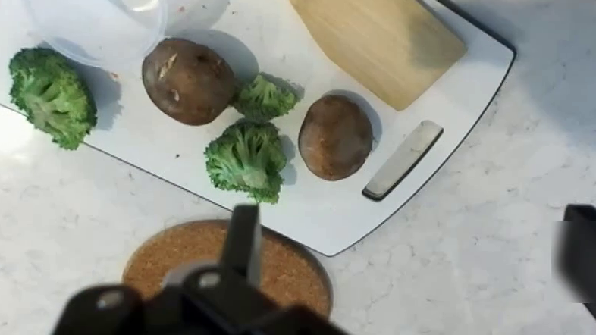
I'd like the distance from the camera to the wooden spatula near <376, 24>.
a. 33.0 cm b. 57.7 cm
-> a. 33.0 cm
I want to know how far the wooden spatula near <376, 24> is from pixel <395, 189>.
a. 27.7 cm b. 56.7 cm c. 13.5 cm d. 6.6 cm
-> c. 13.5 cm
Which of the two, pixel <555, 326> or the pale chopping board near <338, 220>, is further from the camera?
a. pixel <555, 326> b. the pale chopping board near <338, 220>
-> a. pixel <555, 326>
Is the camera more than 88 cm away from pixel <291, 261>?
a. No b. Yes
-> a. No
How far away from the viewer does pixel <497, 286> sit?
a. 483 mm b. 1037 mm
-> a. 483 mm
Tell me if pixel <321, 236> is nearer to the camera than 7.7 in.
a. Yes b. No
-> b. No
